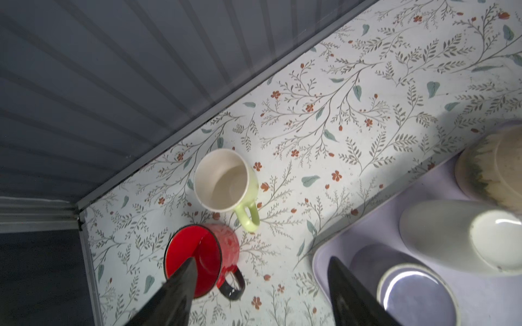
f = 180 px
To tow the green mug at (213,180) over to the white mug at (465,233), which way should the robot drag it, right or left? right
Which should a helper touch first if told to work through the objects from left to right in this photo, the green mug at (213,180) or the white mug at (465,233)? the green mug
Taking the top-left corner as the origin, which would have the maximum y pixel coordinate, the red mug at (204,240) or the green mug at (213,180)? the red mug
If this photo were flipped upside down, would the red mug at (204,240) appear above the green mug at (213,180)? yes
